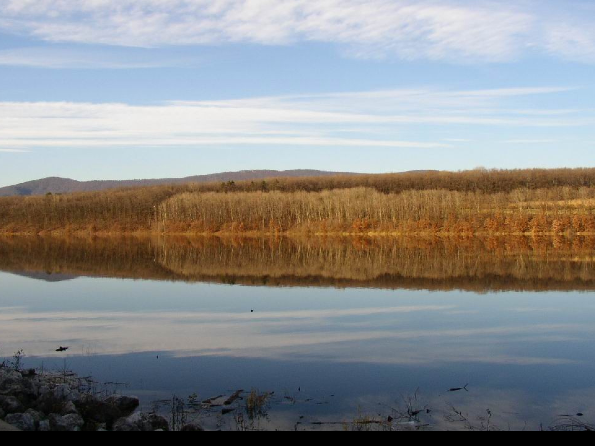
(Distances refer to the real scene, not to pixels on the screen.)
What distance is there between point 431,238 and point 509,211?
1041cm

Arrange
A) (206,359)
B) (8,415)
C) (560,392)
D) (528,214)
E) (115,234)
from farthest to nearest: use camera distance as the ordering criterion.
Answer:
(115,234) → (528,214) → (206,359) → (560,392) → (8,415)

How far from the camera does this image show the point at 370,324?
1544 cm

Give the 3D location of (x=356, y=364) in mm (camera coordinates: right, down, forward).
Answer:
(1077, 2602, 11248)

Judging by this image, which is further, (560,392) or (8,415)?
(560,392)

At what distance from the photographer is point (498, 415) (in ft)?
27.3

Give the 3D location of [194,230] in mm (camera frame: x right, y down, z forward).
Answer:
(-12270, 944, 72736)

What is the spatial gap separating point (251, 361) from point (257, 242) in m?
43.3

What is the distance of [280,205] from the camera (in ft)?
232

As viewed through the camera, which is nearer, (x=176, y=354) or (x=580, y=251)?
(x=176, y=354)

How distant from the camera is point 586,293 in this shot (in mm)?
20693

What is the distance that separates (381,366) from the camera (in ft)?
36.4

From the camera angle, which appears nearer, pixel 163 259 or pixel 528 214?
pixel 163 259

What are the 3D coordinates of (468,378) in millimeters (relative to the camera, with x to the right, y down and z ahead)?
(2855, 2593, 10245)

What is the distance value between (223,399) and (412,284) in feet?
49.7

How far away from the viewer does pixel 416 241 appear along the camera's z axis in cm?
5009

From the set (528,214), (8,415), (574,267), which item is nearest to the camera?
(8,415)

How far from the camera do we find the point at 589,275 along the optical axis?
25927 mm

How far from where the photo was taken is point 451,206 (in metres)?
60.3

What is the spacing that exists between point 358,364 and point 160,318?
7.43 meters

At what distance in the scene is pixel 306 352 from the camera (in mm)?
12214

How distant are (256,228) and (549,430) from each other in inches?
2454

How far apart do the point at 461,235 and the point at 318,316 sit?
40.2 meters
